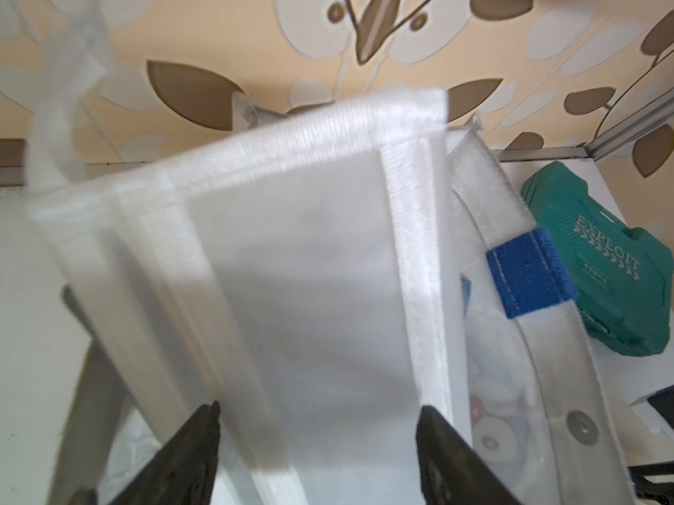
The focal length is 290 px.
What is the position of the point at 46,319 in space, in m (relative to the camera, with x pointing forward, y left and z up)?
(0.267, 0.284, -0.062)

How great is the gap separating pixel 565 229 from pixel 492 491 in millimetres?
480

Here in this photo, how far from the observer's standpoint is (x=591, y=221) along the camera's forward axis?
460mm

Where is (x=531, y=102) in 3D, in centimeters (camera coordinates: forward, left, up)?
(46.0, -28.8, 20.9)

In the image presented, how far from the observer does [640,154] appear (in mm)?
601

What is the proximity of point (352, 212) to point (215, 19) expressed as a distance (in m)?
0.257

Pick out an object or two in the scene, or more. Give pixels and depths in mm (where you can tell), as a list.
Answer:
- green tool case [608,266]: 440 mm
- white mesh pencil pouch [308,266]

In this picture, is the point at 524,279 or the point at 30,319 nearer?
the point at 524,279

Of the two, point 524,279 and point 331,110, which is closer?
point 331,110

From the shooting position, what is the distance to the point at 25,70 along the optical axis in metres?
0.234

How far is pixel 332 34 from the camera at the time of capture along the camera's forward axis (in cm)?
28.0

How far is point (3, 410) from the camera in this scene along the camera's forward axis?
238 millimetres

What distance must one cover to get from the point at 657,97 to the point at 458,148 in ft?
2.064

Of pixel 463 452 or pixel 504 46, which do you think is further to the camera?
pixel 504 46

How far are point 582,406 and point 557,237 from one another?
339 millimetres

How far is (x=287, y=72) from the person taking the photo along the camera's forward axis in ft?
0.992

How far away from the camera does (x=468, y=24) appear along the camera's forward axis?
312 mm

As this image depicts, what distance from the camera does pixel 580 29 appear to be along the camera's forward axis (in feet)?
1.175
